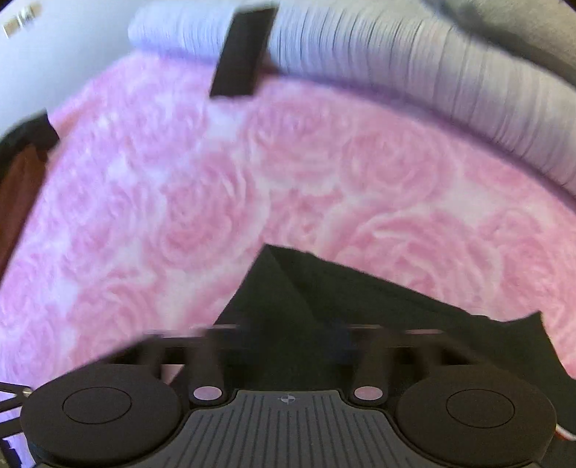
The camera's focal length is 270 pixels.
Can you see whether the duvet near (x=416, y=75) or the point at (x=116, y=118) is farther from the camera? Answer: The point at (x=116, y=118).
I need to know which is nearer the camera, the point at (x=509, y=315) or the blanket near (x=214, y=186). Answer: The point at (x=509, y=315).
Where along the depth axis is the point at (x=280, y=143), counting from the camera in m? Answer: 0.267 m.
